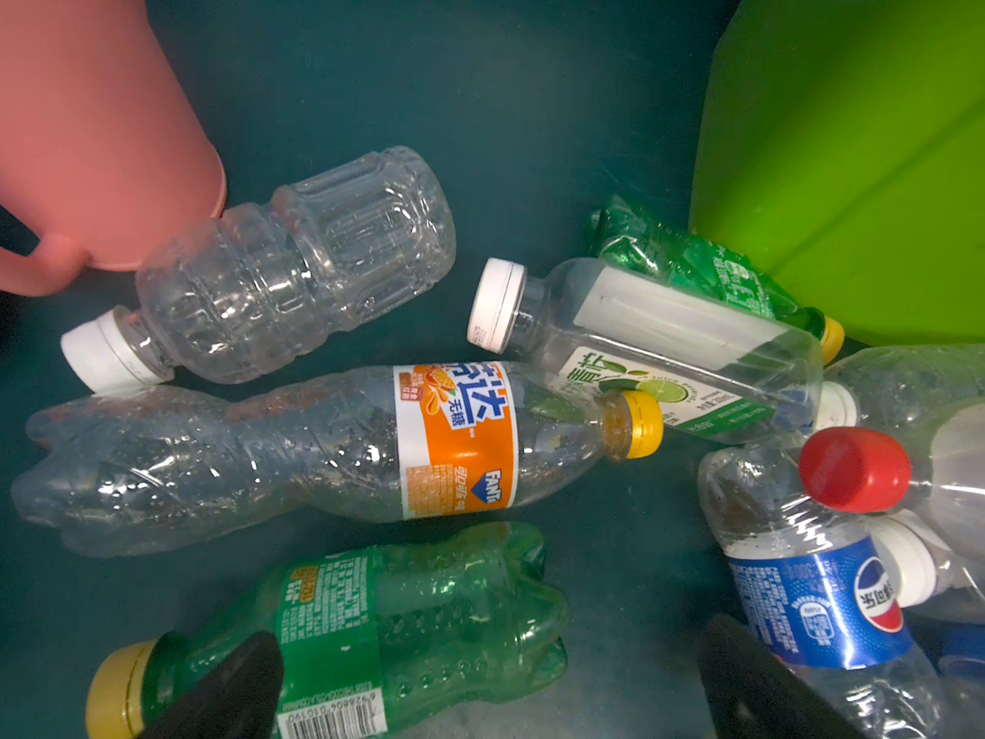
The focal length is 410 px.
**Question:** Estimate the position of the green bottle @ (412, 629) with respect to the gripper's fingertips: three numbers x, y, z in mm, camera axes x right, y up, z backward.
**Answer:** (-22, -19, -42)

